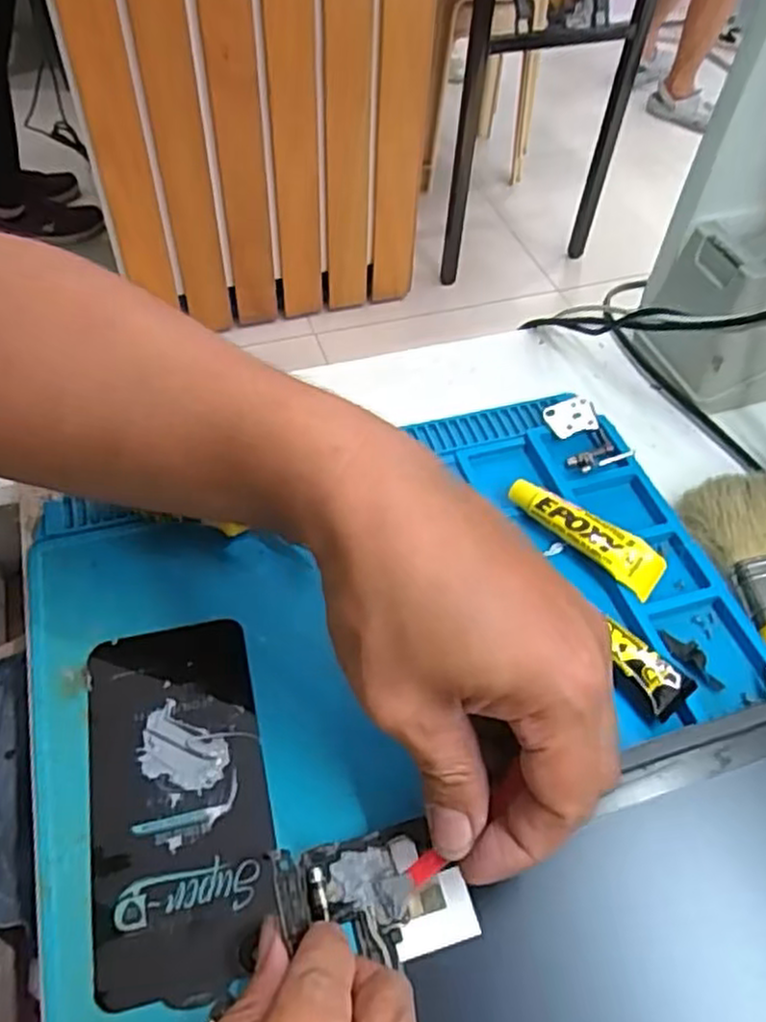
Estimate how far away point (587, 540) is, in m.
0.358
